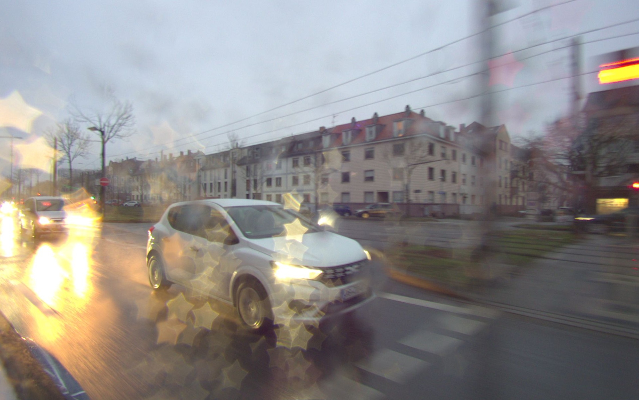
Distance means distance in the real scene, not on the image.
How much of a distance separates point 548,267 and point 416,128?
38.4 meters

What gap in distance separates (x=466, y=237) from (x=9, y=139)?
30317mm

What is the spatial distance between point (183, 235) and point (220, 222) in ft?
2.01

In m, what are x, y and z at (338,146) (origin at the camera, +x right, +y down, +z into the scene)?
(3.67, -7.72, 50.59)

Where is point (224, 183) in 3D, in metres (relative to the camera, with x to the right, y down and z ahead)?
(-20.08, -3.37, 74.16)

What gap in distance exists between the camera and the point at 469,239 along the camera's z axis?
12316 millimetres

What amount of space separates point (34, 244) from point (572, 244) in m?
20.1

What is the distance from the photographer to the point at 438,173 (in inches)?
1712

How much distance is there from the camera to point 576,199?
14.2m

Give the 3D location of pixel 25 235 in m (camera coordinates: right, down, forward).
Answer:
(-11.80, 1.44, 13.57)

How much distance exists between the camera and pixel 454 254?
8387 millimetres

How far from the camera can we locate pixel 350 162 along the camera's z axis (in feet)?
159

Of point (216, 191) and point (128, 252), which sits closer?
point (128, 252)

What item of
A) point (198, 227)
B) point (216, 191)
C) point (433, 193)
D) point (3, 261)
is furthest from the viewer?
point (216, 191)

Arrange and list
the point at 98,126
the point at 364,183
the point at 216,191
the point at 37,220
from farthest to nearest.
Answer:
1. the point at 216,191
2. the point at 364,183
3. the point at 98,126
4. the point at 37,220

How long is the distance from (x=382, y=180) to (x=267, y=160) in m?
25.7

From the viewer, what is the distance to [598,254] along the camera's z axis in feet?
28.5

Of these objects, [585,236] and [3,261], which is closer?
[3,261]

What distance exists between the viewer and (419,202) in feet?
134

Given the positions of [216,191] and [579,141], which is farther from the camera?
[216,191]

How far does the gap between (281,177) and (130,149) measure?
3689 cm

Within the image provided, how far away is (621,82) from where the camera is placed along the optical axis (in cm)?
443

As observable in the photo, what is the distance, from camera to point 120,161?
23.7m
